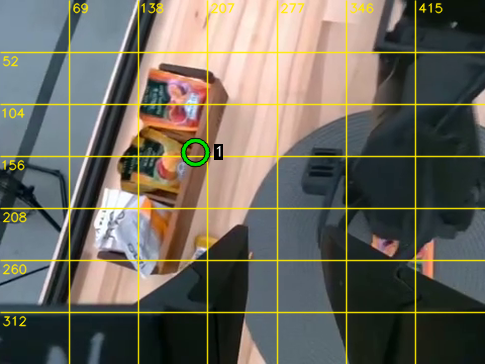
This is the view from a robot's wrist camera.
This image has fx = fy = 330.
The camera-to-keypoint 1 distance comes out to 38 cm.
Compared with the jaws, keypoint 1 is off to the left.
